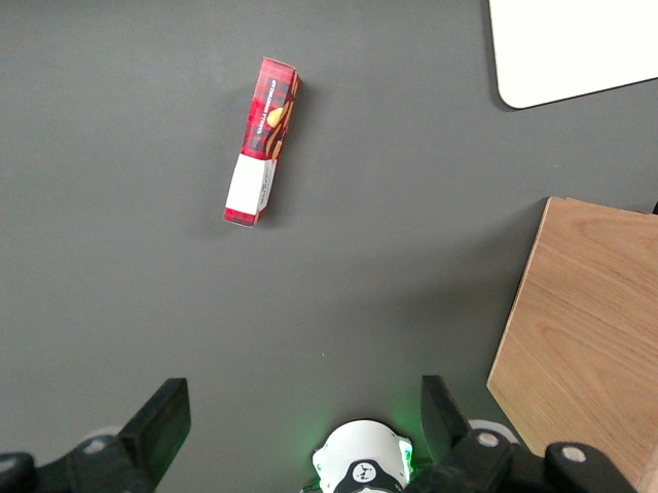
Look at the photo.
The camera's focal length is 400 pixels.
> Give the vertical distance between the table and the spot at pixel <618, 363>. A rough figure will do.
241mm
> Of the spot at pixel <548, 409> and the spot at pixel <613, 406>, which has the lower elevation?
the spot at pixel <548, 409>
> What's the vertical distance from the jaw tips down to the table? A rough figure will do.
481mm
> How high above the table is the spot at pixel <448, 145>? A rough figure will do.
0mm
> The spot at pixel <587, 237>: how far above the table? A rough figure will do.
123mm
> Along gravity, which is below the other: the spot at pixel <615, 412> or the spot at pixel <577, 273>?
the spot at pixel <577, 273>
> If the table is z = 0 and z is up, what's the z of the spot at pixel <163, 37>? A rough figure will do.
0mm
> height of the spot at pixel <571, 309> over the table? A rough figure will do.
143mm
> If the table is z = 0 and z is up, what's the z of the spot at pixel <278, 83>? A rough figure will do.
93mm
